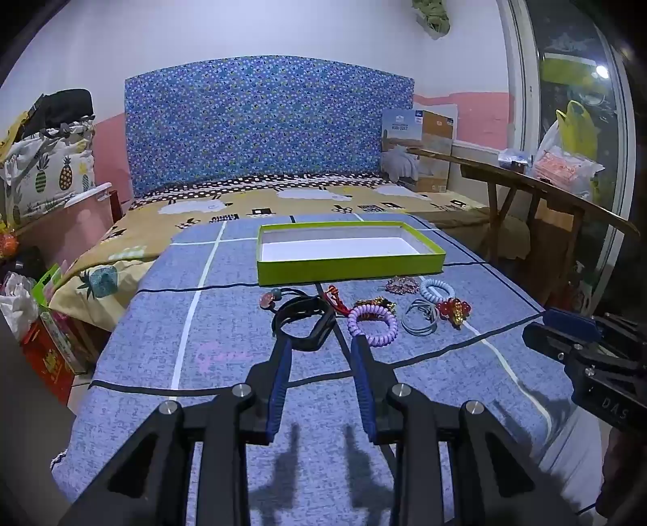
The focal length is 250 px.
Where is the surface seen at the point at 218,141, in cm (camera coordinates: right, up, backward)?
(-60.4, 82.0, -123.8)

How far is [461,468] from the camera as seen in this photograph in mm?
48

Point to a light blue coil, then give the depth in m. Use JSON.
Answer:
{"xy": [437, 289], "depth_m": 0.327}

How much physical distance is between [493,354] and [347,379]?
6.37 inches

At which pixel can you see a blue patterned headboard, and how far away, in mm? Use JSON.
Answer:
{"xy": [263, 121], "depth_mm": 1264}

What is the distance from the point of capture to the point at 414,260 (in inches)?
13.44

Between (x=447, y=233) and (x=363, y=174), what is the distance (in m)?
1.018

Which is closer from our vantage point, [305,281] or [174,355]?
[174,355]

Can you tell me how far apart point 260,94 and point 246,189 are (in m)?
0.642

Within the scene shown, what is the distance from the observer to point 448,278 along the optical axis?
35.0 cm

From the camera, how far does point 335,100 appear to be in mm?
1308

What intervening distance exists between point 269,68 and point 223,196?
889 millimetres

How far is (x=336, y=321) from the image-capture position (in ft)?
0.845

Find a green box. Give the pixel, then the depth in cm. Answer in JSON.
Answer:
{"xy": [348, 270], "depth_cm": 32.8}

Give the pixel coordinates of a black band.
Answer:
(304,324)

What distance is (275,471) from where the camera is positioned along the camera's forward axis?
0.405ft

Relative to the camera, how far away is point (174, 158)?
118.7 cm

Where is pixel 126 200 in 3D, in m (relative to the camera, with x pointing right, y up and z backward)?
(-1.218, 0.490, -1.162)

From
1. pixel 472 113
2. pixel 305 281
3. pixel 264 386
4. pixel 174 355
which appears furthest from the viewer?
pixel 472 113

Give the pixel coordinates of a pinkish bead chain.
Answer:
(401, 285)

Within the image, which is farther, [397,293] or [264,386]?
[397,293]

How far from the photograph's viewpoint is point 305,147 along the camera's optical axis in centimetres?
142.6

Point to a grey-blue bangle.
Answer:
(421, 322)
